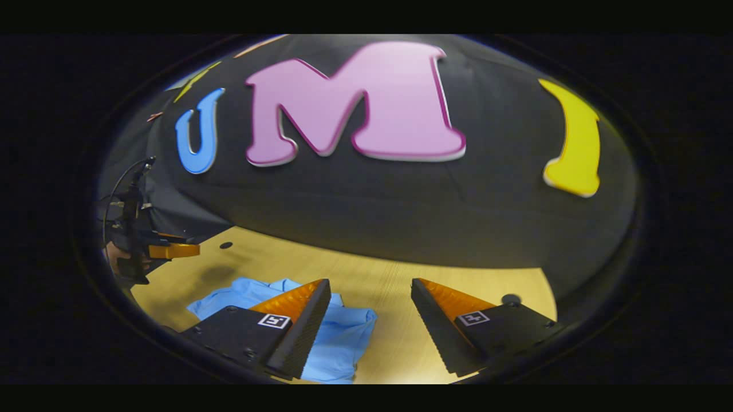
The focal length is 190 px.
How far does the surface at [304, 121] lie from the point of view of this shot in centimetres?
The surface at [304, 121] sits about 25.7 centimeters away.

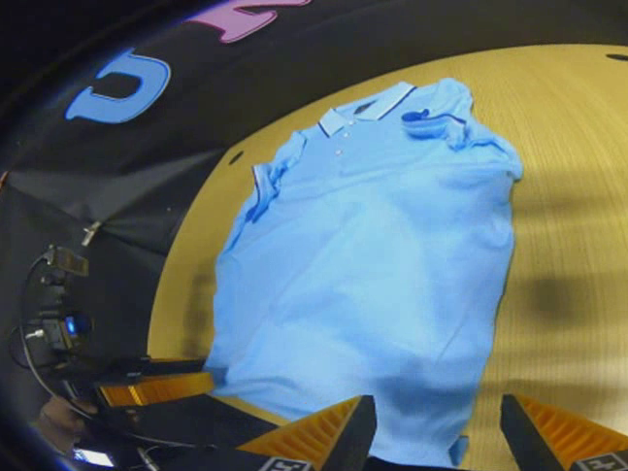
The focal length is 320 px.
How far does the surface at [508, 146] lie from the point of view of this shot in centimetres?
The surface at [508, 146] sits about 24.7 centimeters away.

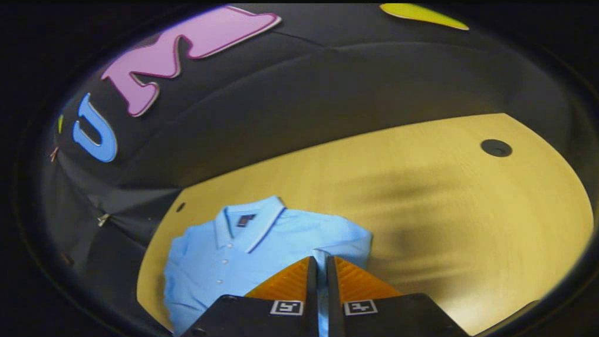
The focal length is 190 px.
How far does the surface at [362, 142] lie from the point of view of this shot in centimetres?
The surface at [362, 142] sits about 38.4 centimeters away.

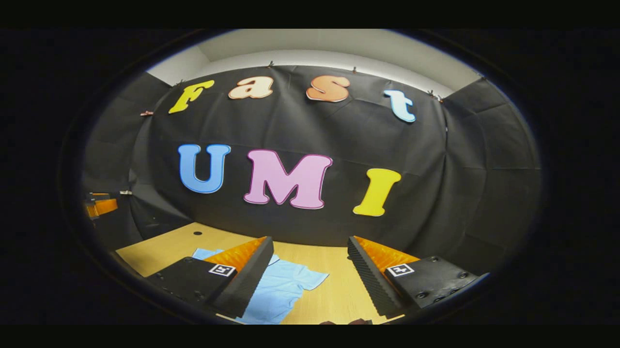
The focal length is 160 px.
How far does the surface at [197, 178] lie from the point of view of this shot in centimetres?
The surface at [197, 178] sits about 63.4 centimeters away.

